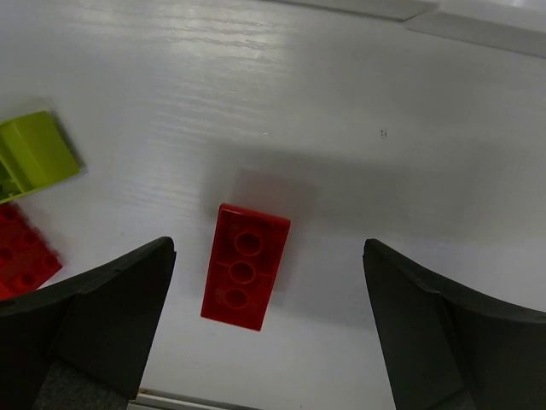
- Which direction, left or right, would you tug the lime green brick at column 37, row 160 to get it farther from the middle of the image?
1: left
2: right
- 1
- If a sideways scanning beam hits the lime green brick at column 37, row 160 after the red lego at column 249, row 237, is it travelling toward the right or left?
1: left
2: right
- 1
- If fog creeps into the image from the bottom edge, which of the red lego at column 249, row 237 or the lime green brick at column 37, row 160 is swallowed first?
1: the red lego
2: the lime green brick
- 1
